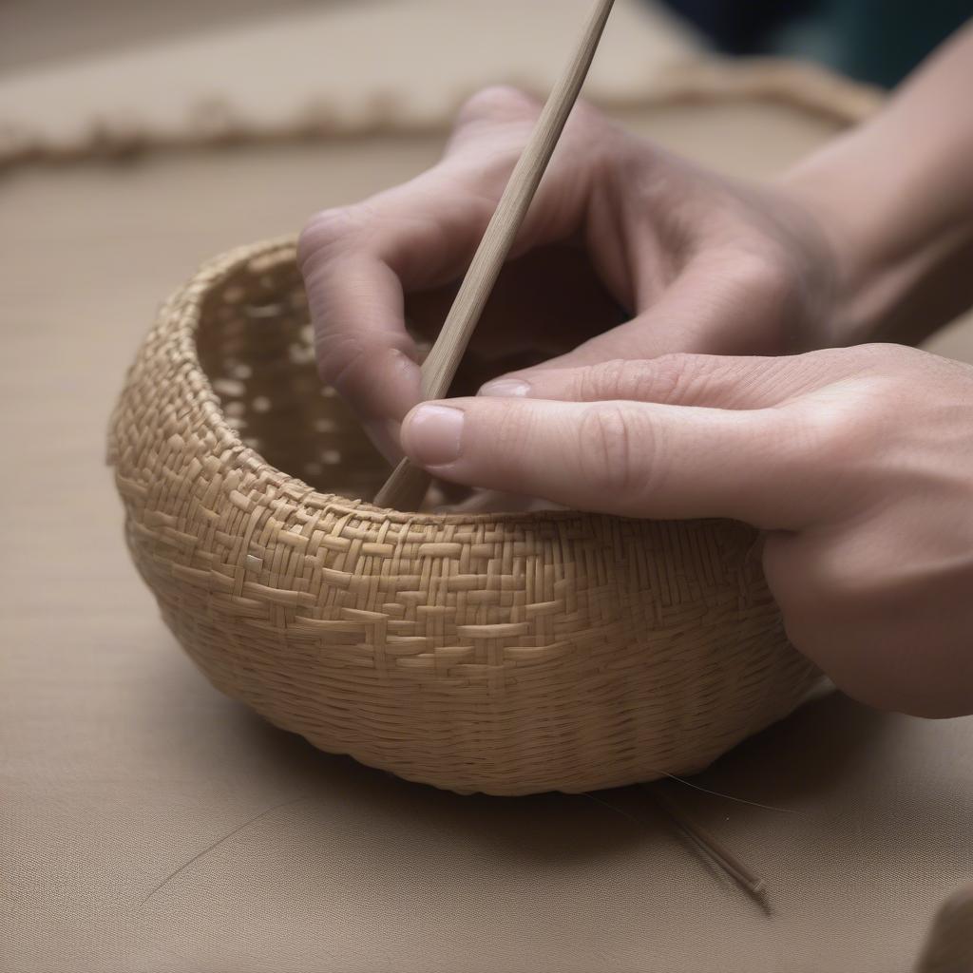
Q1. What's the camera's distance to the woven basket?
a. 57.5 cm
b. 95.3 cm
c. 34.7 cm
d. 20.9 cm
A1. c

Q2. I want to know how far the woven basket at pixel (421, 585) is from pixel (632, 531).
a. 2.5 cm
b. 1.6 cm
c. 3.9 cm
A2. c

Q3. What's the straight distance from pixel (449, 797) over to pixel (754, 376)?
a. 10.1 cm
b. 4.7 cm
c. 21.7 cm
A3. a

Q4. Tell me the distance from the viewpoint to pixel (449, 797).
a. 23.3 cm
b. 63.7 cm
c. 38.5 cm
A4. c

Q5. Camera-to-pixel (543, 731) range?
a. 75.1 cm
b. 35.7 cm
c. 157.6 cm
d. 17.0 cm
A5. b

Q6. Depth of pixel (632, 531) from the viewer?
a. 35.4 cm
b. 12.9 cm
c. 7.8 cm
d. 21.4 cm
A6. a

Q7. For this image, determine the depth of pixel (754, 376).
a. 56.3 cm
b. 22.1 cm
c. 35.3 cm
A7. c

